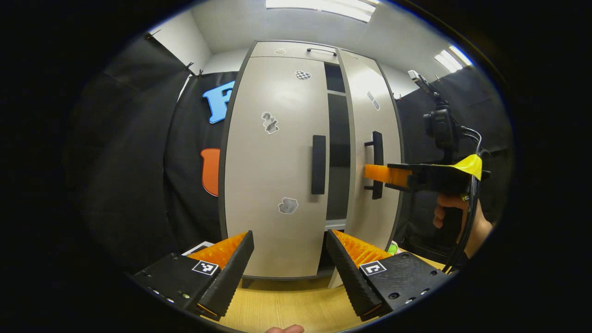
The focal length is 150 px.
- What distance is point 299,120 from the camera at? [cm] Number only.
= 34.3
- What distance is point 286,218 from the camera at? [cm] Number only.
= 33.4
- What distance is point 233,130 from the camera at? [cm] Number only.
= 31.9
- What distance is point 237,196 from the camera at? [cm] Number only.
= 31.9
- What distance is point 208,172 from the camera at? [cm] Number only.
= 70.2
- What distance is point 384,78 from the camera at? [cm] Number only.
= 37.1
